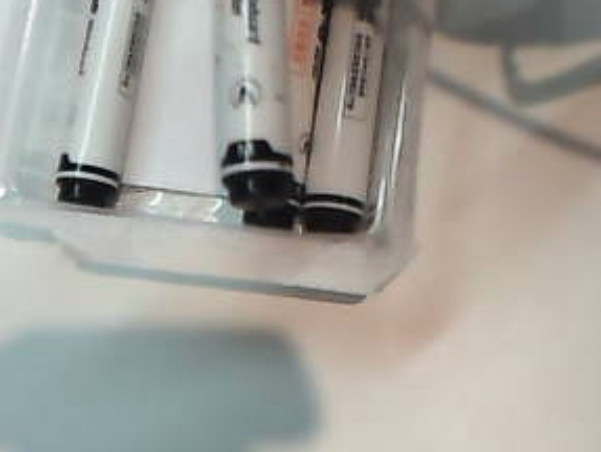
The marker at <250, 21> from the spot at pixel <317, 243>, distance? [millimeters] 53
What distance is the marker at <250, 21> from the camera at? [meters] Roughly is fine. 0.22
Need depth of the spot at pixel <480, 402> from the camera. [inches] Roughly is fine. 9
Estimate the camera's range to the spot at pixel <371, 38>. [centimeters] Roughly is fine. 24
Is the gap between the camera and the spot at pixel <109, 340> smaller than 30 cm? Yes.
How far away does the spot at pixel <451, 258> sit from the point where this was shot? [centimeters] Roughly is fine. 24
